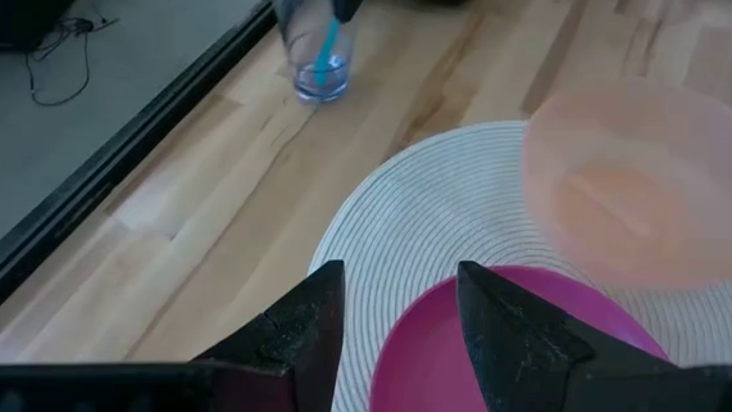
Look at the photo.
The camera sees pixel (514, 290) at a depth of 0.09 m.
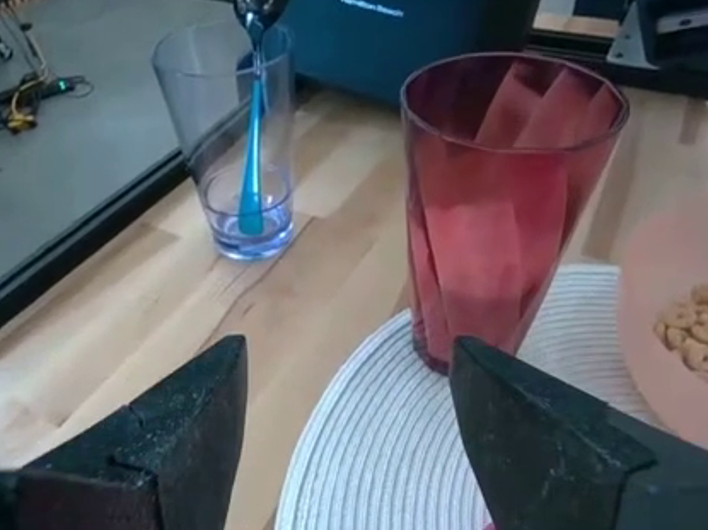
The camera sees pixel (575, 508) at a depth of 0.07 m.
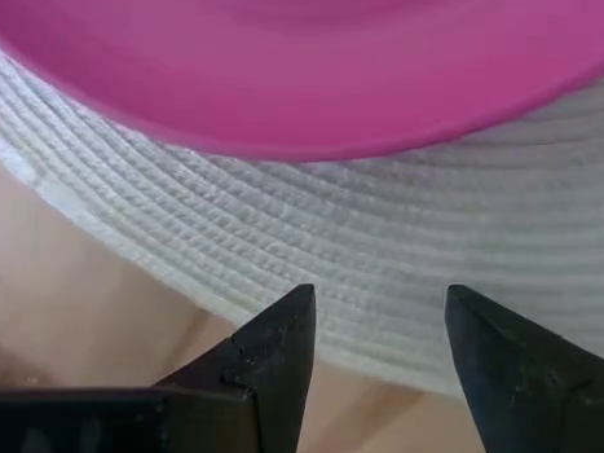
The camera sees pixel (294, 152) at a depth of 0.09 m.
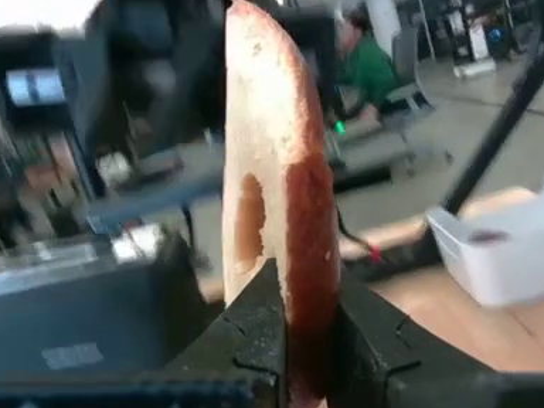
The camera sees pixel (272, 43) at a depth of 0.10 m.
